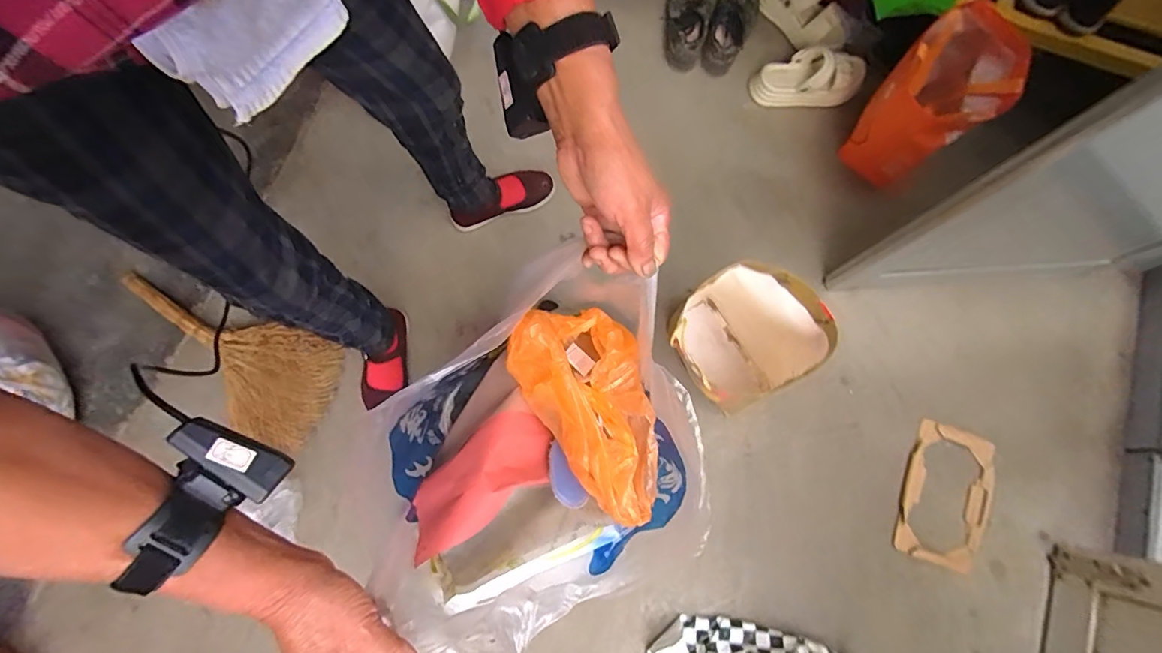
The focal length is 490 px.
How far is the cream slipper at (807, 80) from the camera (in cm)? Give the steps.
Edges: (749, 79), (864, 79)
Real size across the line of sight ≈ 25.9 cm
Size in the image = 864 - 749 = 115 px
Depth = focal length × real size / size in the image = 490 × 25.9 / 115 = 110.4 cm
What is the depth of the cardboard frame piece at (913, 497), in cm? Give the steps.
Edges: (964, 430), (929, 562)
Real size across the line of sight ≈ 26.6 cm
Size in the image = √((964 - 929)² + (562 - 430)²) = 137 px
Depth = focal length × real size / size in the image = 490 × 26.6 / 137 = 95.1 cm
